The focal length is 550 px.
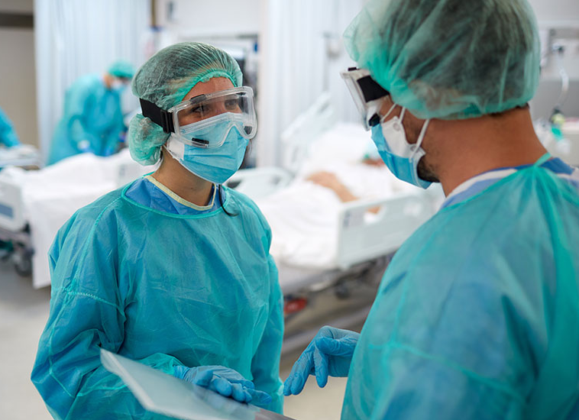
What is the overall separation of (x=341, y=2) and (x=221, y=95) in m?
4.16

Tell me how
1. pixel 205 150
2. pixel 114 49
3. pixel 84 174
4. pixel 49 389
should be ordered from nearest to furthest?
pixel 49 389 → pixel 205 150 → pixel 84 174 → pixel 114 49

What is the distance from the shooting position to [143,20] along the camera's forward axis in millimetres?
6636

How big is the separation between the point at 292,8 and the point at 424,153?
14.1 ft

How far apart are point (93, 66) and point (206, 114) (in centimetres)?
544

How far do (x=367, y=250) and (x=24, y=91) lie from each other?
239 inches

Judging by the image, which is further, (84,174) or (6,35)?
(6,35)

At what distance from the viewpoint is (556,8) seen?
4.12m

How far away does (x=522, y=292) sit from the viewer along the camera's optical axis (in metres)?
0.72

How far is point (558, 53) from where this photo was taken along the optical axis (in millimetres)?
3462

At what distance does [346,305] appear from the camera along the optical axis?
3924mm

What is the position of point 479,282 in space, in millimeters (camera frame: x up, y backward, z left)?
(-97, -728, -252)

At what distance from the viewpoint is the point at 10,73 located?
7138mm

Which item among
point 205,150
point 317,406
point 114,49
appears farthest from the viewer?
point 114,49

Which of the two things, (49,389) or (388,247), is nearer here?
(49,389)

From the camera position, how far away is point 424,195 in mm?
3419

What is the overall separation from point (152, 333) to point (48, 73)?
17.8ft

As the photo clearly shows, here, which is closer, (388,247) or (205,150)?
(205,150)

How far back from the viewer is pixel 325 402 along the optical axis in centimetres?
276

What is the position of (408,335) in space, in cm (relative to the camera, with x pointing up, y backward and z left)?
(-17, -75, -16)

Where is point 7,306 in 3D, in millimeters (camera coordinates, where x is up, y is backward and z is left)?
(-654, -3700, 1911)

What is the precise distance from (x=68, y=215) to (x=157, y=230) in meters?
2.60

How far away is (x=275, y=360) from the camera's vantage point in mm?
1538
